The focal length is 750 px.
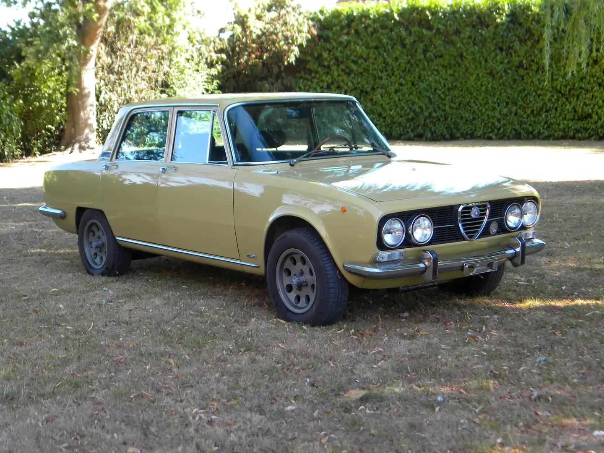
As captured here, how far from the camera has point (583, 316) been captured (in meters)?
5.44

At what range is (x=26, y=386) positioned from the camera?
4430 mm

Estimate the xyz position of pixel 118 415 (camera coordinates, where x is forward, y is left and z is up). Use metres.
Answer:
(3.97, 0.97, -1.00)

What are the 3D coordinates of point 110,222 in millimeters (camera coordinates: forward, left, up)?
(7168, 1815, 42)

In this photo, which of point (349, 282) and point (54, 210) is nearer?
point (349, 282)

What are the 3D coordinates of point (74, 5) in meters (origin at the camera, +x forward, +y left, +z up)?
(18.45, 5.56, 5.41)

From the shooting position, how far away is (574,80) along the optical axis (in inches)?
767

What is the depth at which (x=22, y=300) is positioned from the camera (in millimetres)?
6465

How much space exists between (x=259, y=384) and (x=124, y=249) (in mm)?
3334

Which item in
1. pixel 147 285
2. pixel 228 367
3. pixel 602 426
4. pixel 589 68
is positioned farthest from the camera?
pixel 589 68

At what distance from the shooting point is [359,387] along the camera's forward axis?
169 inches

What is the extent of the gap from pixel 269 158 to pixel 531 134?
16.4 m

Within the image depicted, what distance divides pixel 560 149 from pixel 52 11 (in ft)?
41.3

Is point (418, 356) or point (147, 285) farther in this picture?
point (147, 285)

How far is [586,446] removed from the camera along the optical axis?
3430 mm

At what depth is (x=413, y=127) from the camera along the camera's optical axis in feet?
72.9

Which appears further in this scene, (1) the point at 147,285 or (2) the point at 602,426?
(1) the point at 147,285

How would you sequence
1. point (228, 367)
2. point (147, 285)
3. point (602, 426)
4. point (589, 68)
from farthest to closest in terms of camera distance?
point (589, 68), point (147, 285), point (228, 367), point (602, 426)

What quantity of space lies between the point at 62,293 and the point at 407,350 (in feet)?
11.0

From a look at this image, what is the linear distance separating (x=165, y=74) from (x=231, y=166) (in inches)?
677

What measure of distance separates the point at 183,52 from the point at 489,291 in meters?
17.3

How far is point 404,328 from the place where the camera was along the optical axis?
5.36 m

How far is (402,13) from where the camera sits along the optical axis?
69.7 feet
